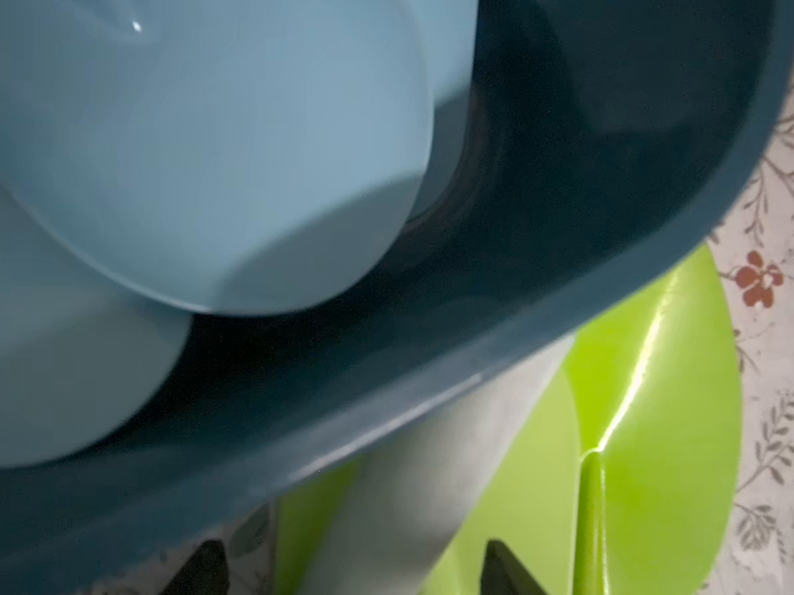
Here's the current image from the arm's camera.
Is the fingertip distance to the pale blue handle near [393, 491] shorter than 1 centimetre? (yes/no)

No

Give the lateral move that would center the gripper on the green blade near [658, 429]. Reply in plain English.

Taken left-right from the claw, the green blade near [658, 429] is located 8.5 centimetres right.

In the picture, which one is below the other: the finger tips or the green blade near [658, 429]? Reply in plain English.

The finger tips appear below the green blade near [658, 429] in the picture.

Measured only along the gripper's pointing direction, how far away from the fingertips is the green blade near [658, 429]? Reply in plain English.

The fingertips would draw even with the green blade near [658, 429] after a forward move of 3.4 centimetres.

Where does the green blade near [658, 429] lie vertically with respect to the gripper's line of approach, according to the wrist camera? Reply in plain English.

From the hand camera's perspective, the green blade near [658, 429] is offset from the gripper centerline by 0.5 centimetres up.

